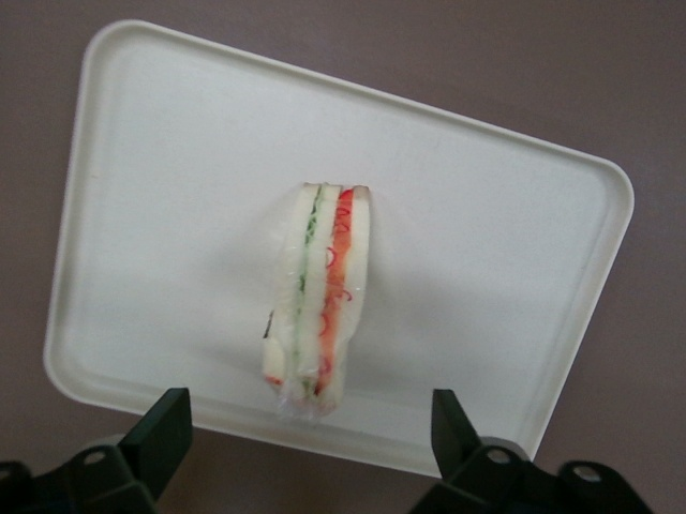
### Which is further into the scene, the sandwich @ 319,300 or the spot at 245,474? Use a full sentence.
Seen from the camera, of the sandwich @ 319,300 and the spot at 245,474 the further one is the spot at 245,474.

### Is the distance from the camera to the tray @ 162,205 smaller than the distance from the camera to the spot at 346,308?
No

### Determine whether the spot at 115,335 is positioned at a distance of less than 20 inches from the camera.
Yes

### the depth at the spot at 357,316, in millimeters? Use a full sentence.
The spot at 357,316 sits 236 millimeters from the camera.

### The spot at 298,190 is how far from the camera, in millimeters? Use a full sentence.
From where the picture was taken, the spot at 298,190 is about 289 millimeters away.

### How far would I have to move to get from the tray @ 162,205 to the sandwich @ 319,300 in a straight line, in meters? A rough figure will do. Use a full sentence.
The segment joining the tray @ 162,205 and the sandwich @ 319,300 has a length of 0.14 meters.

